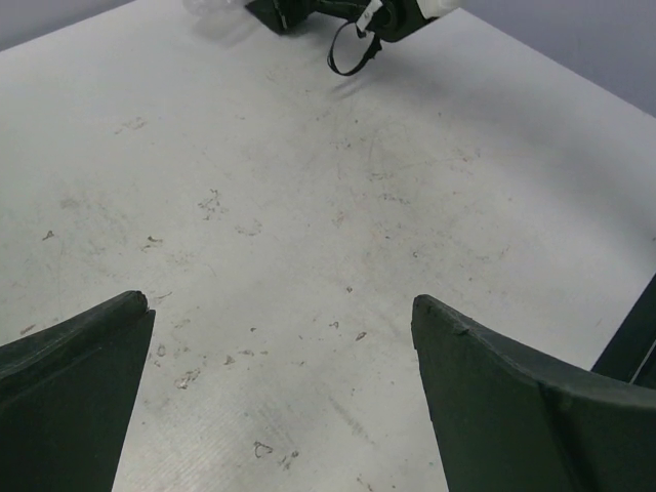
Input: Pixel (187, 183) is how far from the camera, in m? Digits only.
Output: 0.443
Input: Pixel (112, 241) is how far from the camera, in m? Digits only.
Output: 0.396
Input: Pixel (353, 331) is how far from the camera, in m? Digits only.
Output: 0.384
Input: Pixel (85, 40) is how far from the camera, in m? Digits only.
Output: 0.540
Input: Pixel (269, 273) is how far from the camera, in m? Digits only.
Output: 0.403
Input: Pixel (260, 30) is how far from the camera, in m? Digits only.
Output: 0.596
